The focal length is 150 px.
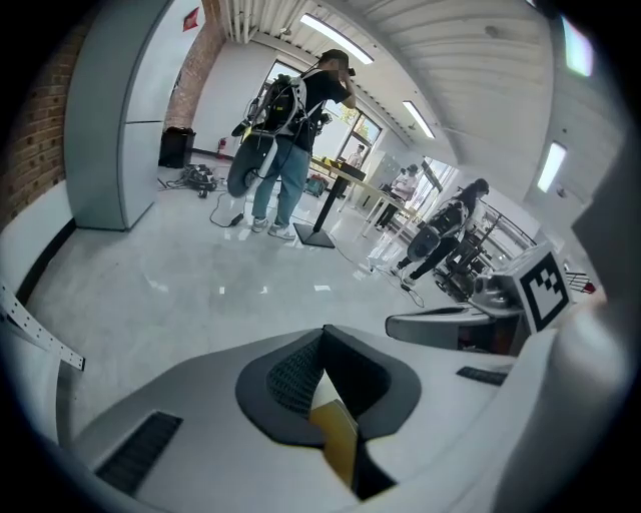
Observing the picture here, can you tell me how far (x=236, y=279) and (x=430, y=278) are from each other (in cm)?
302.9

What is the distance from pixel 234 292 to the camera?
2.395 feet

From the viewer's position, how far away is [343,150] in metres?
3.870

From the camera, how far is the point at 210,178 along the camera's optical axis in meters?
1.362

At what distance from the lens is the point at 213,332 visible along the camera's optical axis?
0.532 m

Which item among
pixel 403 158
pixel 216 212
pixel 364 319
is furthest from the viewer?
pixel 403 158

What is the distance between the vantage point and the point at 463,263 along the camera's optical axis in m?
2.250

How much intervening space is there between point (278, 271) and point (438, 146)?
508.9 cm

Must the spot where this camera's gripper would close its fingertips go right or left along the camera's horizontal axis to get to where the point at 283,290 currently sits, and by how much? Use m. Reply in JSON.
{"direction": "left", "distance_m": 0.246}

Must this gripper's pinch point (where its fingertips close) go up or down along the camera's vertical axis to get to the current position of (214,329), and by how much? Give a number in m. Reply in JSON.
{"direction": "down", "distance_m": 0.272}

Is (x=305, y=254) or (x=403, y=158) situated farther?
(x=403, y=158)

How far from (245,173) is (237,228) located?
0.475 metres

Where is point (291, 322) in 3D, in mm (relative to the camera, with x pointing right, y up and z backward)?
(-163, -356, -757)

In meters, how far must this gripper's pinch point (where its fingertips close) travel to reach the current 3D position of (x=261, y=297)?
0.784

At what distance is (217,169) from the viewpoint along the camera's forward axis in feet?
6.595

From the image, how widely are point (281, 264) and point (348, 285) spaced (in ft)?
1.828

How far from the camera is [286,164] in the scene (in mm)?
945

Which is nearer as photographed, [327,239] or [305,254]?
[305,254]

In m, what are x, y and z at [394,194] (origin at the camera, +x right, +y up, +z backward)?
(1.477, 1.253, -2.834)

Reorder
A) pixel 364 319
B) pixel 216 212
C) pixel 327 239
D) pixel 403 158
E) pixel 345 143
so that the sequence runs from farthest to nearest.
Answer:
pixel 403 158 → pixel 345 143 → pixel 327 239 → pixel 216 212 → pixel 364 319

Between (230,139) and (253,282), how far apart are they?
3.495 meters

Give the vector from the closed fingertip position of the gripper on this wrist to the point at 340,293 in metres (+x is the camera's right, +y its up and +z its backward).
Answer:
(0.123, -0.229, -0.998)

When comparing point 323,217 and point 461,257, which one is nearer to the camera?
point 323,217

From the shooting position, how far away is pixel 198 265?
730mm

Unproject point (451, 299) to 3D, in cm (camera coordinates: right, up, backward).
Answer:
(234.5, -79.9, -221.3)

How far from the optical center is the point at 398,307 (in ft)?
4.243

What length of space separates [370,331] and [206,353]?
928 mm
